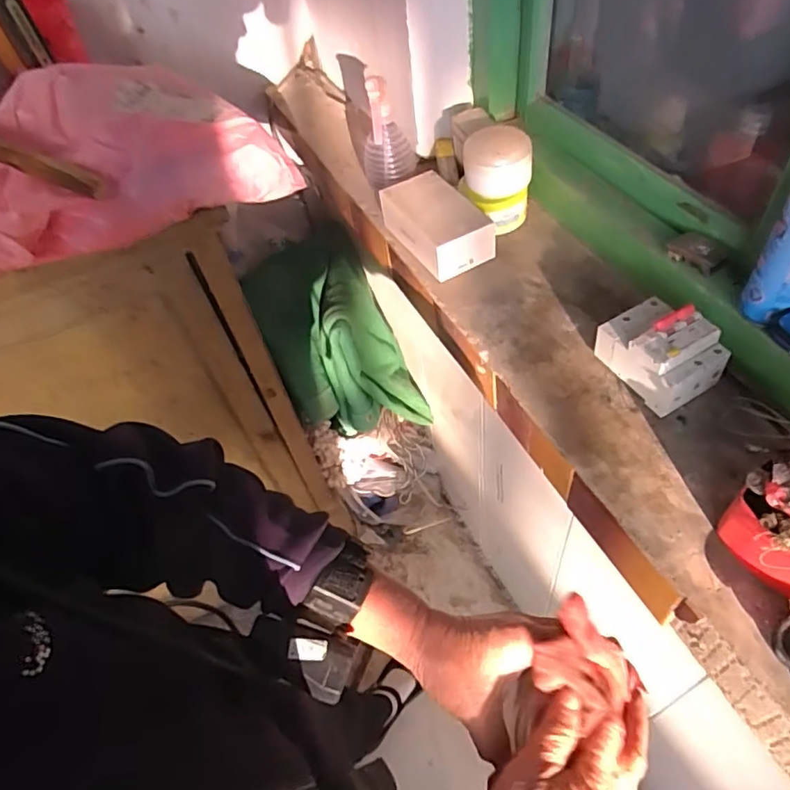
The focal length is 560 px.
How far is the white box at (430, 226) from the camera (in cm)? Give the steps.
Endpoints: (396, 183), (479, 266)
Physical size ≈ 16.3 cm
Size in pixels = √((479 − 396)² + (266 − 183)²) = 117 px
Distance from the camera = focal length × physical size ÷ size in pixels = 560 × 16.3 ÷ 117 = 78.0 cm
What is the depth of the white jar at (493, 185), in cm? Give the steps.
Endpoints: (498, 122), (498, 234)
Physical size ≈ 15.7 cm
Size in pixels = 234 − 122 = 112 px
Distance from the camera = focal length × physical size ÷ size in pixels = 560 × 15.7 ÷ 112 = 78.5 cm
